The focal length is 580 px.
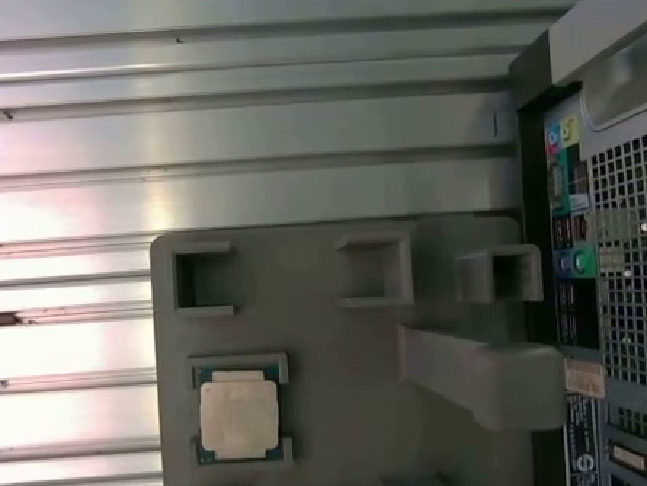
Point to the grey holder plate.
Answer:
(355, 371)

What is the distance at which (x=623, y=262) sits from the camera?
28.1cm

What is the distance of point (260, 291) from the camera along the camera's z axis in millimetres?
330

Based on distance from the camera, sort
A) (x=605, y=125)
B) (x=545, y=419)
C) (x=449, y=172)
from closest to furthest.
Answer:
1. (x=545, y=419)
2. (x=605, y=125)
3. (x=449, y=172)

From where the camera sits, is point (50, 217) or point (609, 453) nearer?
point (609, 453)

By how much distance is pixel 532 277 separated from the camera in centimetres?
31.2

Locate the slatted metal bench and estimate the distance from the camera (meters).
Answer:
(211, 121), 0.340 meters

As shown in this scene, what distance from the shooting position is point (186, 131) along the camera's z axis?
338mm

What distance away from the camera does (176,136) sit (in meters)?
0.337

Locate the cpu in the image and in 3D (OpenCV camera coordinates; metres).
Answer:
(240, 416), at (-0.046, 0.096, 0.308)

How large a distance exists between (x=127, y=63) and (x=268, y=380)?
20.2cm

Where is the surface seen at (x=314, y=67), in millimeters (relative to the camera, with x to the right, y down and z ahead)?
(-6, -103, 351)

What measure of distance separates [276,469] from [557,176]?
0.742 ft

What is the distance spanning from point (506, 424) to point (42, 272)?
10.28 inches

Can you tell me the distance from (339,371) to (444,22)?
0.714 feet

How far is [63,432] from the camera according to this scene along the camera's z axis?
1.033ft

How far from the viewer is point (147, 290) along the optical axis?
328 mm

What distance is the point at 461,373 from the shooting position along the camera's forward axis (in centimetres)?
22.9

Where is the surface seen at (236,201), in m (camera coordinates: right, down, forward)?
(-0.052, -0.024, 0.338)

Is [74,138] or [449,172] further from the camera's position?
[449,172]
